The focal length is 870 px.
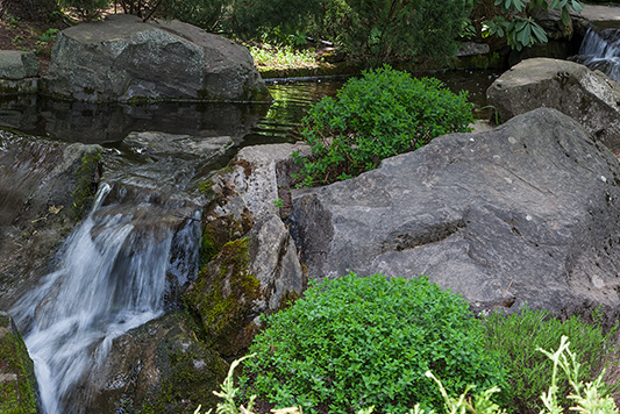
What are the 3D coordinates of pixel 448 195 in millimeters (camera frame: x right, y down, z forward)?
(1038, -79, 6770)

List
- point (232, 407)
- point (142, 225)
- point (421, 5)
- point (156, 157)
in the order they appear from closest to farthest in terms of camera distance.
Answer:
point (232, 407) → point (142, 225) → point (156, 157) → point (421, 5)

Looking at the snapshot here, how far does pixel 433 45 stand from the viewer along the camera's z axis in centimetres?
1626

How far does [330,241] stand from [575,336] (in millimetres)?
1929

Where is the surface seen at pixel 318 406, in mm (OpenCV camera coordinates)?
(42, 1068, 4640)

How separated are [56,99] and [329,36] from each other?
6.49m

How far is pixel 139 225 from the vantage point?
749 cm

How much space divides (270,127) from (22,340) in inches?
230

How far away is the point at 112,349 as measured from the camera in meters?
6.55

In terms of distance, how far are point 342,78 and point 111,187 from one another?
8807 millimetres

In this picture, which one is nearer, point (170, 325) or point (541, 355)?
point (541, 355)

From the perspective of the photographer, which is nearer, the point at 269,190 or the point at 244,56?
the point at 269,190

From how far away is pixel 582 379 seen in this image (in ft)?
17.4

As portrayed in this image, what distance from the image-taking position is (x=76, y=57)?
12.7 metres

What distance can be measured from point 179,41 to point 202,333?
7420 mm

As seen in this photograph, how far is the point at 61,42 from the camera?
42.2ft

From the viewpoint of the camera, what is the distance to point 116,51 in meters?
12.7

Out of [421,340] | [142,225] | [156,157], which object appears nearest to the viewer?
[421,340]

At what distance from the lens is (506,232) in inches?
258

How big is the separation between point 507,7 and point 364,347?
3115 mm

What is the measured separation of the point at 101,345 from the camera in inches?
260

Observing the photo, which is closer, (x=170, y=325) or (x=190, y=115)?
(x=170, y=325)

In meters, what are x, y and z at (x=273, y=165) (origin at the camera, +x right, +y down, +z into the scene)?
(-0.32, -0.36, 7.68)
